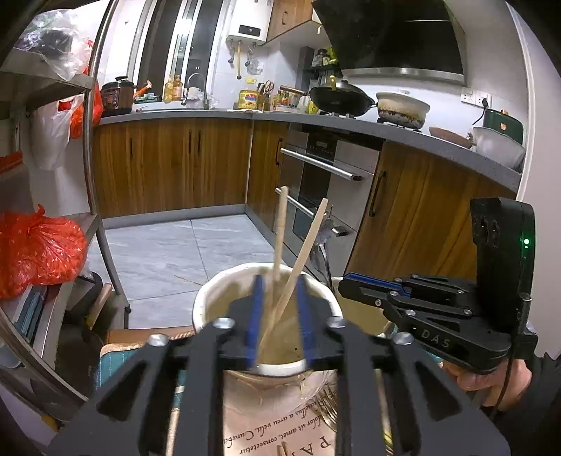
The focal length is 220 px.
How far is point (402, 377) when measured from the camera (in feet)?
0.166

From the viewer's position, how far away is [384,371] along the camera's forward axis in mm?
64

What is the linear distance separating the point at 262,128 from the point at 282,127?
0.880 feet

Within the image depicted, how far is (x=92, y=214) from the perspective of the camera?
0.499 m

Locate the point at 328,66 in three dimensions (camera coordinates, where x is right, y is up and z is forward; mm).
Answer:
(370, 1195, 1214)

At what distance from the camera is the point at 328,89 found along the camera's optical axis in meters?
0.885

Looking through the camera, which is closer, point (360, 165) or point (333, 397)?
point (333, 397)

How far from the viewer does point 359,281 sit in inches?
6.45

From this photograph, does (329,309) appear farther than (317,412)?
No

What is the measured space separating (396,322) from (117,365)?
0.262 meters

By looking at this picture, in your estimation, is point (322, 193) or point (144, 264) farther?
point (144, 264)

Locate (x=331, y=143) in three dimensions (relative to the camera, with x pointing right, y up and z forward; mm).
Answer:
(204, 330, 761)

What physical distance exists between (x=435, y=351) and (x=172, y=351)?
5.09 inches

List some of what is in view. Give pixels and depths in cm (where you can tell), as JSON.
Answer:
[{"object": "cream ceramic jar", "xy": [206, 298], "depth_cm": 11.5}, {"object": "oven", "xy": [326, 176]}, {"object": "printed sheet", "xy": [281, 432]}]

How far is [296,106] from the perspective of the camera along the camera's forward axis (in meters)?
1.575

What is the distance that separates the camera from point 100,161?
0.989 meters

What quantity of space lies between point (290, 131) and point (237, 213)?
85.9cm

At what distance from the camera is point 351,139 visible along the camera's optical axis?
0.671 meters
